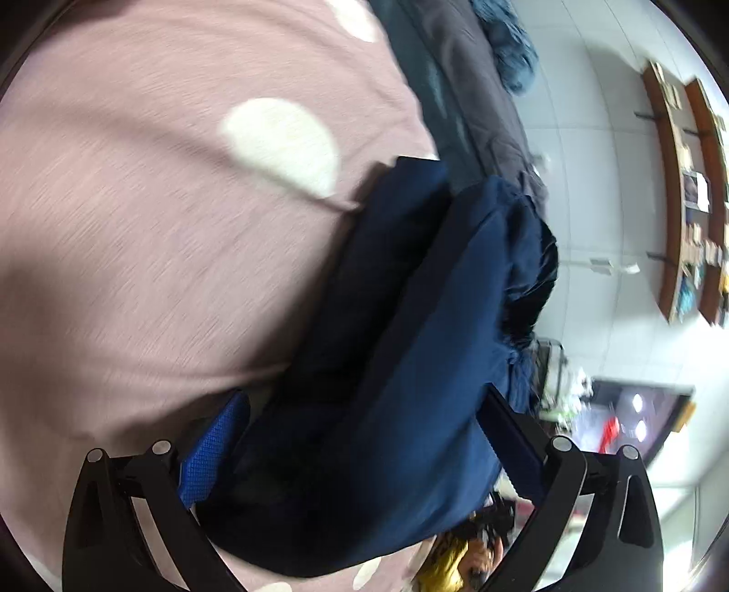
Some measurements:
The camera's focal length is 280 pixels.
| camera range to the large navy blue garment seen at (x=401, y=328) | 111mm. |
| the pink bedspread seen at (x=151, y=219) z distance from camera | 75mm. |
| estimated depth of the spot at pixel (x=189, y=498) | 55mm. |
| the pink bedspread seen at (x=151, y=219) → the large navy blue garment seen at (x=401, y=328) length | 105mm. |
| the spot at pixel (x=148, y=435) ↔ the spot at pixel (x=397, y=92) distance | 293mm. |
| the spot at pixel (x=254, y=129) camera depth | 102mm. |
